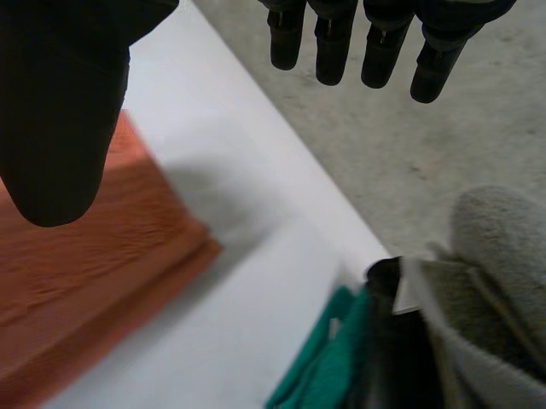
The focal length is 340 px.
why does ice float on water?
ice is less dense than liquid water, so it floats.
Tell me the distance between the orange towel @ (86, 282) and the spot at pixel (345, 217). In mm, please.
388 mm
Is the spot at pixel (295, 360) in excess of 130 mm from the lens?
yes
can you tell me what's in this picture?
it's a blurry close-up of a white surface with folded orange-red fabric and something green on it, a grey fuzzy object at the right, a grey floor beyond, and black gripper fingers at the top.
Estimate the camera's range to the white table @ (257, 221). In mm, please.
288 mm
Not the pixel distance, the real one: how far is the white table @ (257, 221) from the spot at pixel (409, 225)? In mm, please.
338 mm
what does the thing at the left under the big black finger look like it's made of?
some kind of fabric
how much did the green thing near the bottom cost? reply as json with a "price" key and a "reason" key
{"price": null, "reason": "can't tell the price from a photo"}
